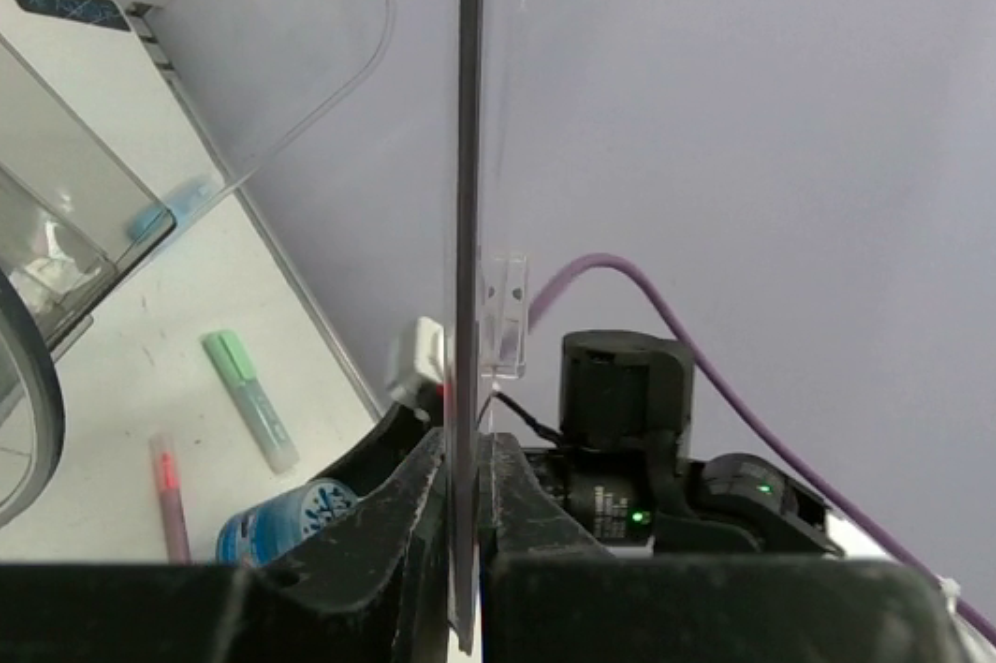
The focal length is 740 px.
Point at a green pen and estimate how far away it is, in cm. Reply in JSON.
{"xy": [225, 349], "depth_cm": 56.1}
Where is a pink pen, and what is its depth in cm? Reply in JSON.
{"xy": [163, 452], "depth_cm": 48.7}
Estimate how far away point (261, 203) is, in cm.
74.3
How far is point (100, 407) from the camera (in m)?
0.46
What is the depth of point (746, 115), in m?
0.58
